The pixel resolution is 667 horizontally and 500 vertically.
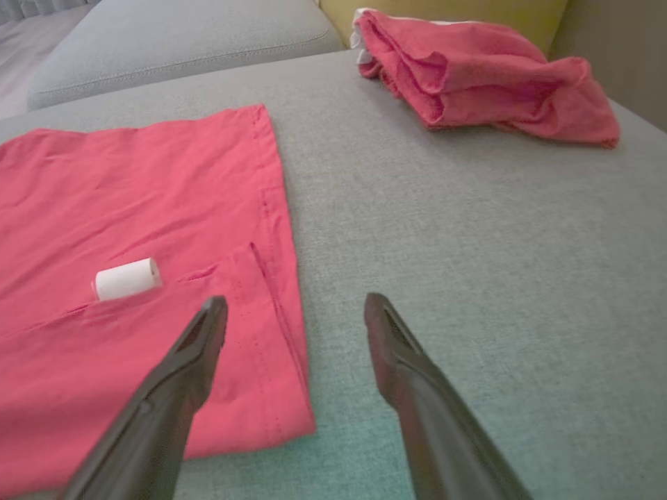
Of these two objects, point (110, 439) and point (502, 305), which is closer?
point (110, 439)

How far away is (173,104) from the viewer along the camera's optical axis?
300 mm

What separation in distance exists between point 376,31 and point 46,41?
9.454 ft

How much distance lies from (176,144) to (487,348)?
0.762 feet

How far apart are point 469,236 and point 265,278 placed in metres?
0.112

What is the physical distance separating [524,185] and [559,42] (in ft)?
1.750

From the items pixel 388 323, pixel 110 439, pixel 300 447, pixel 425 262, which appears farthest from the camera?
pixel 425 262

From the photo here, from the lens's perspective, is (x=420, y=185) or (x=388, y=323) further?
(x=420, y=185)

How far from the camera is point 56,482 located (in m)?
0.104

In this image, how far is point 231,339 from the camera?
0.142m

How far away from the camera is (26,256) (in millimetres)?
168

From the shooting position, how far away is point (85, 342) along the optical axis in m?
0.137

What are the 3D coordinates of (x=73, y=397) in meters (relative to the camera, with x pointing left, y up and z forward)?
(0.105, -0.060, 0.121)

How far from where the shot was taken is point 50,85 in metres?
0.504

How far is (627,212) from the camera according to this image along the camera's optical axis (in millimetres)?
210

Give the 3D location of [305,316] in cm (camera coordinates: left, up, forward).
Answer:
(1.3, -3.1, 16.0)

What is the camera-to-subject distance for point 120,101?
31.6 cm

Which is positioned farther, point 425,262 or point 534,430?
point 425,262

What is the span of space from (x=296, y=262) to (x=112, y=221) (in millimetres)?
114

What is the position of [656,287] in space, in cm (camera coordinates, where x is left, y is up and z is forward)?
(-15.5, -1.8, 17.7)

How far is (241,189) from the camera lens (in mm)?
206

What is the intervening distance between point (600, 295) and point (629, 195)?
8.5cm

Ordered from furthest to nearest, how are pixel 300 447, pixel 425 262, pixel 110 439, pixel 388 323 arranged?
1. pixel 425 262
2. pixel 300 447
3. pixel 388 323
4. pixel 110 439
